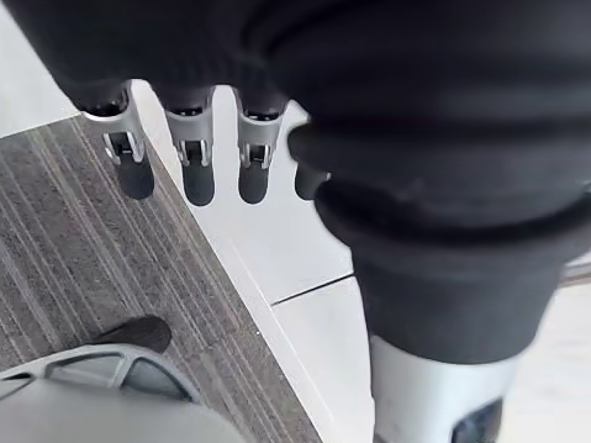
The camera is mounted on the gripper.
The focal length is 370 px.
### what is distance of the point at x=254, y=190 to the camera
Report lengths in meters.
0.187

### Compare the point at x=299, y=415 with the point at x=505, y=431: which one is closer to the camera?
point at x=505, y=431

### What is the Euclidean distance between the point at x=199, y=370 and the point at x=122, y=62 (meters)?
0.557

### Tell me the distance from the viewpoint to the point at x=137, y=248. Report lengths in meters.
0.581

